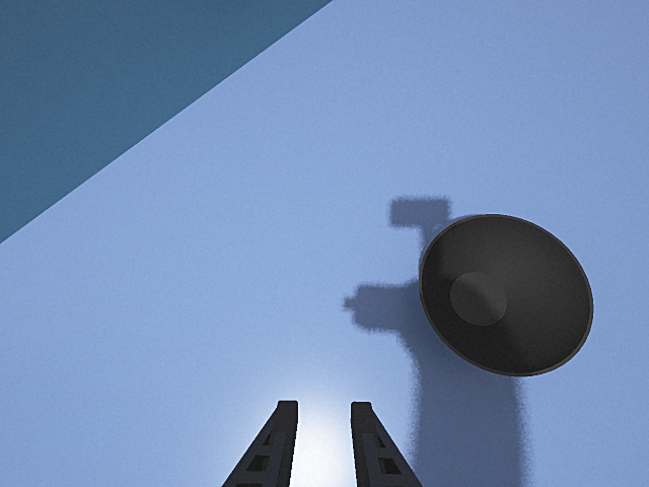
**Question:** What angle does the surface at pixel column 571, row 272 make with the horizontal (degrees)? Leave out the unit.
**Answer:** 69

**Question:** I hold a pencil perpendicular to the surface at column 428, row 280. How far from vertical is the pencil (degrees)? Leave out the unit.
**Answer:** 59

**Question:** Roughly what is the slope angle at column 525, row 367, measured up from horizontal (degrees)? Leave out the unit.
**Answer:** 68

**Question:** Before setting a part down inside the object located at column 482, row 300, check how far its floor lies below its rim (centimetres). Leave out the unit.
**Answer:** 5.2

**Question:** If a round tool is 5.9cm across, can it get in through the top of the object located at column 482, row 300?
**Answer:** Yes

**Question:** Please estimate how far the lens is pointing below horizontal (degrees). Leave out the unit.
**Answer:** 70

